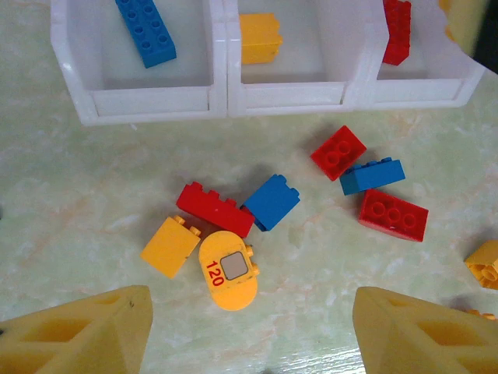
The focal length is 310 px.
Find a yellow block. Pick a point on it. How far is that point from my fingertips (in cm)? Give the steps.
Where the fingertips would meet: at (252, 282), depth ~ 9.5 cm
Yellow block: at (171, 246), depth ~ 24.0 cm
Ahead = object depth - fingertip depth = 24.0 - 9.5 = 14.5 cm
Right of the fingertips ~ -6.2 cm
Down from the fingertips ~ 1.7 cm
Total distance = sqrt(ahead**2 + right**2 + down**2) = sqrt(14.5**2 + (-6.2)**2 + 1.7**2) = 15.9 cm
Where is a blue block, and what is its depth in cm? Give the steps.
Pixel: (271, 202)
Opposite edges: (255, 218), (288, 186)
Size in the image = sqrt((288 - 255)**2 + (218 - 186)**2) = 46 px
Real size ~ 3.9 cm
Distance = focal length * real size / size in the image = 310 * 3.9 / 46 = 26.3 cm
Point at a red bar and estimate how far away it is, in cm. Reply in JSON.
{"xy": [215, 208], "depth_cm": 25.1}
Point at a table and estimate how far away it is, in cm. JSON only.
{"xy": [78, 195], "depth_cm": 26.6}
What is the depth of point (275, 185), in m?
0.261
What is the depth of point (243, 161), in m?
0.293
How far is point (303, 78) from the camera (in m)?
0.314
